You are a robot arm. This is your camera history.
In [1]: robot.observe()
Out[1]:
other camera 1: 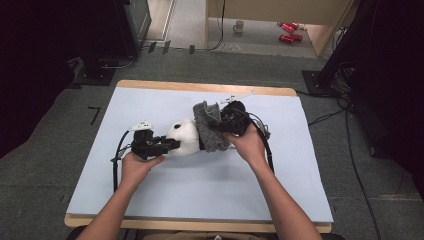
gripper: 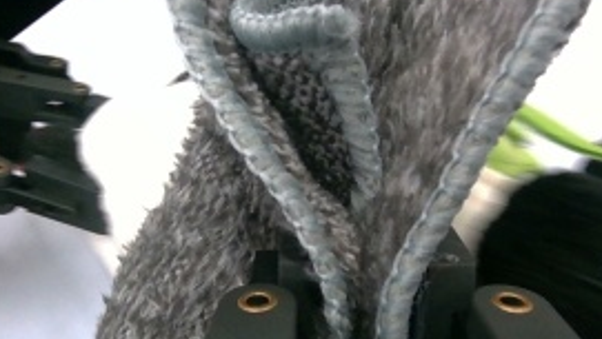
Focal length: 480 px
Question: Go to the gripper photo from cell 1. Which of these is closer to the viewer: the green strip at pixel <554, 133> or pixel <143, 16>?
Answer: The green strip at pixel <554, 133>.

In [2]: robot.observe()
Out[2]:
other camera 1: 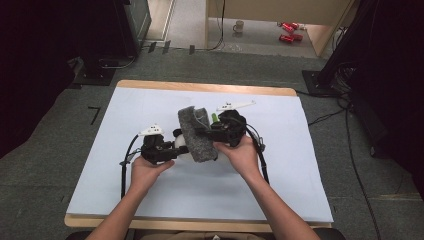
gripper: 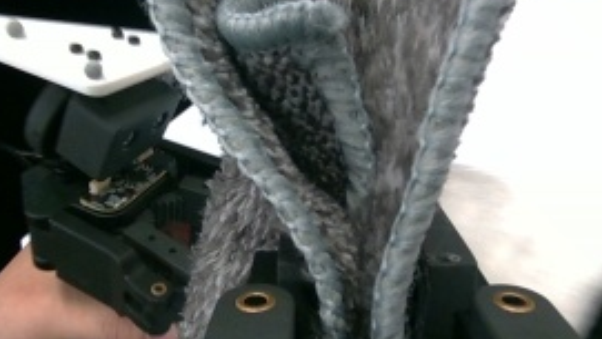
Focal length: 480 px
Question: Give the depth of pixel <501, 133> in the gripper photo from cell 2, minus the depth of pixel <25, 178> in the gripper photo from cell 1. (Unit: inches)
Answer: 5.4 inches.

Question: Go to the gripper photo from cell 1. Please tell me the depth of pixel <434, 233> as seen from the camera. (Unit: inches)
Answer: About 2.8 inches.

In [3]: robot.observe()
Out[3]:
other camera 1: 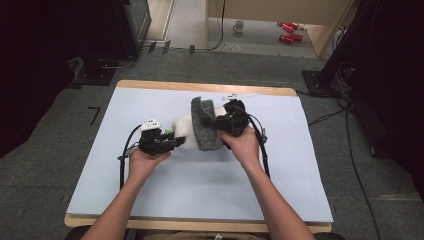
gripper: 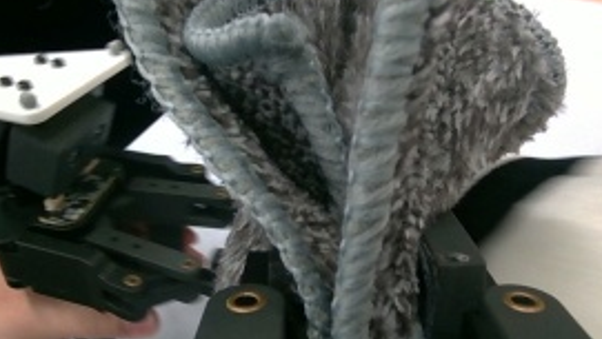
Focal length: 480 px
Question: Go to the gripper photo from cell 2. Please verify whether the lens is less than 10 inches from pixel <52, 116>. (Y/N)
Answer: Y.

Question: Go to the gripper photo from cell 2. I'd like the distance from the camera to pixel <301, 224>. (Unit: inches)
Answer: About 3.0 inches.

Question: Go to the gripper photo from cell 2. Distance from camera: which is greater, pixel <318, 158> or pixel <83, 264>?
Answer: Pixel <83, 264>.

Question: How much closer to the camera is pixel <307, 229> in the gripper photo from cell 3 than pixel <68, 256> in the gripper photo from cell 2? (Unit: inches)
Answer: 3.9 inches.

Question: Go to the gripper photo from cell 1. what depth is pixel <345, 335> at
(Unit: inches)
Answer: About 2.9 inches.

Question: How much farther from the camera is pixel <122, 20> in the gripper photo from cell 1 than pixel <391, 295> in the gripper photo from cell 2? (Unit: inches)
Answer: 12.7 inches.

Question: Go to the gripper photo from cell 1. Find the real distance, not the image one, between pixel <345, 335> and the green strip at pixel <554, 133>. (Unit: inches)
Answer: About 8.6 inches.

